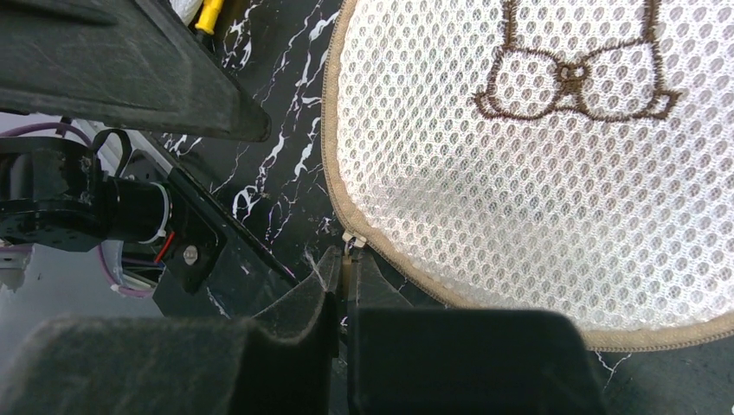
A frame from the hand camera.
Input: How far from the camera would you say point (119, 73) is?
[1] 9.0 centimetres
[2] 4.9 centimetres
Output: [1]
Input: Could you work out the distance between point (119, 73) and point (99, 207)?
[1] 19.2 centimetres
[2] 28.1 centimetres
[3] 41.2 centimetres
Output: [2]
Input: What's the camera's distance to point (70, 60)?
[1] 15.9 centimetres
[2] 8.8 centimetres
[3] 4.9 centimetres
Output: [2]
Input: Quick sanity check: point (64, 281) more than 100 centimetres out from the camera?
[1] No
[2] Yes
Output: [1]
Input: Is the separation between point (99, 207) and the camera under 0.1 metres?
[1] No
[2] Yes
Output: [1]
